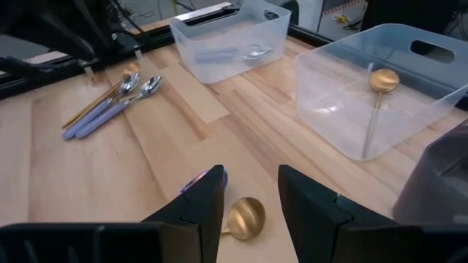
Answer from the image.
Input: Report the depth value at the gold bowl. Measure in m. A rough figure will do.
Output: 0.22
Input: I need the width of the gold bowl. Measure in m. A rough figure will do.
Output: 0.04
